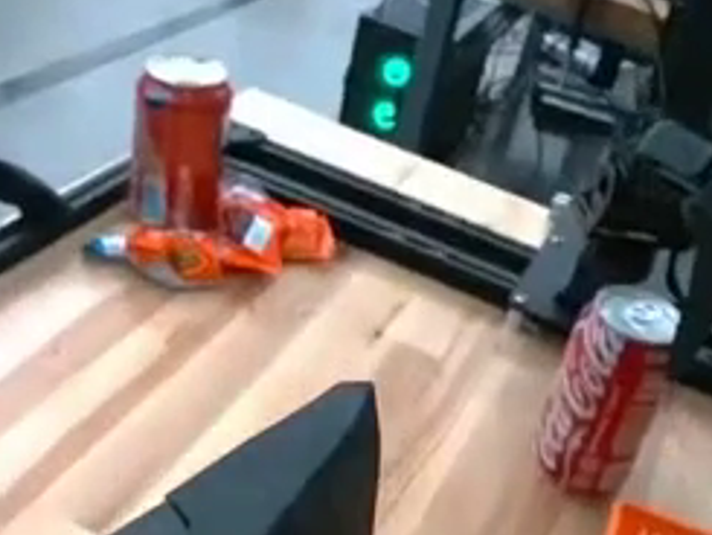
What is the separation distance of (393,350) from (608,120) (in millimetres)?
2154

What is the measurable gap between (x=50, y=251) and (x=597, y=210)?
1.268 ft

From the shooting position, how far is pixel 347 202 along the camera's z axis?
2.620 feet

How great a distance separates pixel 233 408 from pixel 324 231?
19.5 cm

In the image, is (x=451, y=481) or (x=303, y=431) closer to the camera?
(x=303, y=431)

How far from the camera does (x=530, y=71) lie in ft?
9.176

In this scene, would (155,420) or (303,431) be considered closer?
(303,431)

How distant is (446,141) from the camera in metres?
2.343

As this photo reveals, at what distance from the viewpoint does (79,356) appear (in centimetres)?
60.7

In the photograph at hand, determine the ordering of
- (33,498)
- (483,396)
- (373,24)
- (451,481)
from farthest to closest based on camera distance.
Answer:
1. (373,24)
2. (483,396)
3. (451,481)
4. (33,498)

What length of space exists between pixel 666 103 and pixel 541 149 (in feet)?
7.461

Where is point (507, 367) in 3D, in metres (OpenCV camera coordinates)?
(0.110, 0.072, 0.671)

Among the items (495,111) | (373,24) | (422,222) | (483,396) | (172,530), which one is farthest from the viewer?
(495,111)

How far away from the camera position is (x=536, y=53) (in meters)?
2.815

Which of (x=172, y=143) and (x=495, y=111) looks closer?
(x=172, y=143)

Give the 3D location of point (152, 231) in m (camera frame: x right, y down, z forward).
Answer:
(-0.139, -0.026, 0.691)

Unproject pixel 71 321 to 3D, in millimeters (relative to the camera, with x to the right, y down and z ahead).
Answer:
(-177, 34, 631)

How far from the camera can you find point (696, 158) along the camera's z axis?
0.408 metres

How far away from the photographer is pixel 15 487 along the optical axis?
20.36 inches

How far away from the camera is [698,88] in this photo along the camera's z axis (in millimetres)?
592

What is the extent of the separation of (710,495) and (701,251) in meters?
0.264

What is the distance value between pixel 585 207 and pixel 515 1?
3.506ft

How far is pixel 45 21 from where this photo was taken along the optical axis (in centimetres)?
311.3
